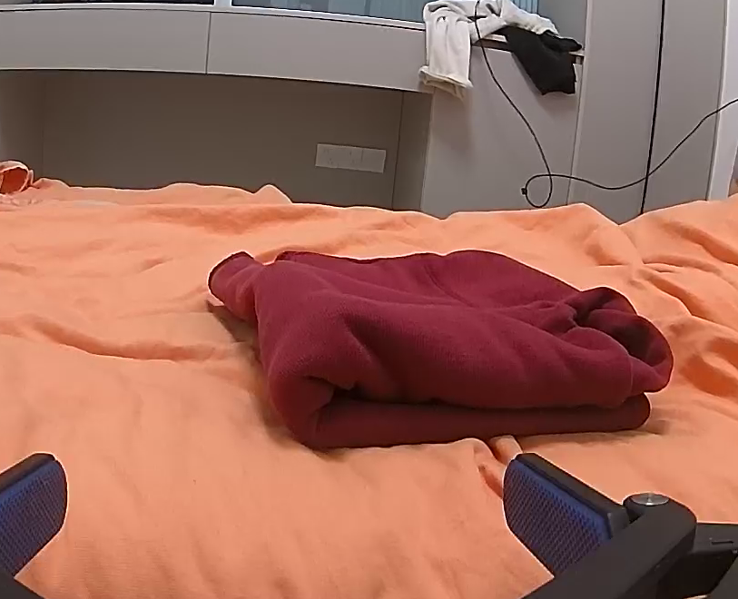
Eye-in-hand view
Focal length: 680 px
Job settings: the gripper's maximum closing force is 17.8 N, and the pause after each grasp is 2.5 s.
Could you estimate how far the spot at pixel (536, 356) is from the camera?
31.1 cm

Am I right that the dark red garment @ (446, 348) is closer to the camera than the spot at pixel (568, 591), or not?
no

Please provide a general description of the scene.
A folded piece of clothing lies on a rumpled orange cover in an indoor room, with the two jaws of a gripper visible at the lower edge. Pale cabinetry stands in the background, with white and black fabric items draped over part of it and a dark cable hanging nearby.

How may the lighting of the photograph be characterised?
Even and fairly bright

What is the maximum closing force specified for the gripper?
17.8 N

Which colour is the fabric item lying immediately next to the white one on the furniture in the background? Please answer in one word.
Black

